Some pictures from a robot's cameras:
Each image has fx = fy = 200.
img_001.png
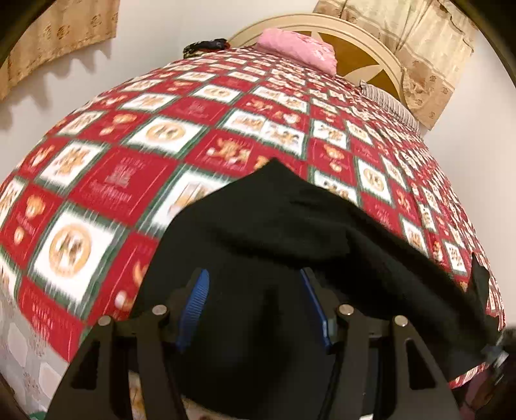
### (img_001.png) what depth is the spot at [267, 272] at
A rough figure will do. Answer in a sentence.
It's roughly 158 millimeters from the lens.

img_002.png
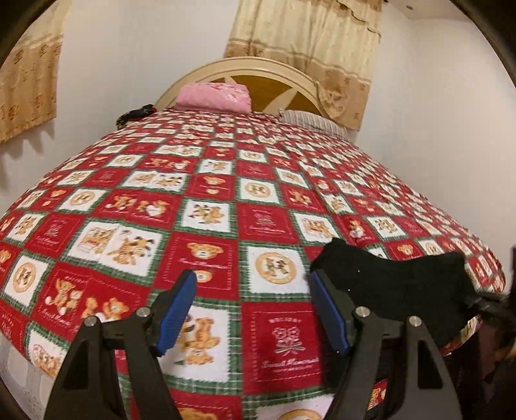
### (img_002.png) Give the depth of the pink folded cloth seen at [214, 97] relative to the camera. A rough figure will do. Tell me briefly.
Estimated at 1191 millimeters.

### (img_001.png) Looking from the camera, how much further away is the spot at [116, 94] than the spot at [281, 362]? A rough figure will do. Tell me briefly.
Looks like 170 millimeters.

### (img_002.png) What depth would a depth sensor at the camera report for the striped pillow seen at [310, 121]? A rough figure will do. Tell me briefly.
Estimated at 1411 millimeters.

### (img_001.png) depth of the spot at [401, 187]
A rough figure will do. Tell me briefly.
Approximately 344 millimeters.

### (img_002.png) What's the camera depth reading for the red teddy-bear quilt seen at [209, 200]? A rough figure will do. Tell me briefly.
336 millimeters or so.

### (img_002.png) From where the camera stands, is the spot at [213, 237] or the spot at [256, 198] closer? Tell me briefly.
The spot at [213, 237].

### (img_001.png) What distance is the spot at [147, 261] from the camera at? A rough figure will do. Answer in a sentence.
The depth is 142 millimeters.

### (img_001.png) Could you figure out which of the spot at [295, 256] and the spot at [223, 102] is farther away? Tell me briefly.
The spot at [223, 102].

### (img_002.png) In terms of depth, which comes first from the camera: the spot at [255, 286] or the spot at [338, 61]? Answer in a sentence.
The spot at [255, 286] is in front.

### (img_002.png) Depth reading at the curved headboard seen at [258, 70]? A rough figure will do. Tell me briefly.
1368 millimeters or so.

